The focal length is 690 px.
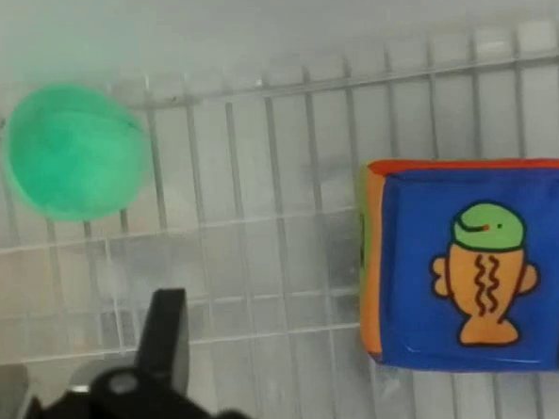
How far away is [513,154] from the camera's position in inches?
13.31

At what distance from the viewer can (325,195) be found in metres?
0.35

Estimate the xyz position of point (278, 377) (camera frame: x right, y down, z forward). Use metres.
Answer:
(-0.001, 0.087, 0.353)

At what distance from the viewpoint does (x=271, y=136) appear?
346 millimetres

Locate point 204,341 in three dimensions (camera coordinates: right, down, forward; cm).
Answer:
(-3.9, 6.9, 35.5)

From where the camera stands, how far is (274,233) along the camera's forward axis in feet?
1.15

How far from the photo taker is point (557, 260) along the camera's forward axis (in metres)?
0.28

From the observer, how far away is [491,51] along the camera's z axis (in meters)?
0.34

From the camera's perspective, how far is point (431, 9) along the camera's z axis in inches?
11.58

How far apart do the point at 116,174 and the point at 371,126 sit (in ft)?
0.41

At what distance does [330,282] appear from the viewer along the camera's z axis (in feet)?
1.14

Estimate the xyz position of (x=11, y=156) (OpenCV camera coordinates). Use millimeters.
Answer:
(-116, -23, 297)

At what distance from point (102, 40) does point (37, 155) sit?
0.183 ft

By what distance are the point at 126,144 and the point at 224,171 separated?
57 millimetres

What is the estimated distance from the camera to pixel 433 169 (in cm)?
28.9

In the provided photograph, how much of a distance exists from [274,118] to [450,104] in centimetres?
8.5

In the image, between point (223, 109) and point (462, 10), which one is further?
point (223, 109)

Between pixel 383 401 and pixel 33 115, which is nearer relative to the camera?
pixel 33 115

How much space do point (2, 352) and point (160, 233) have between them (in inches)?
4.31
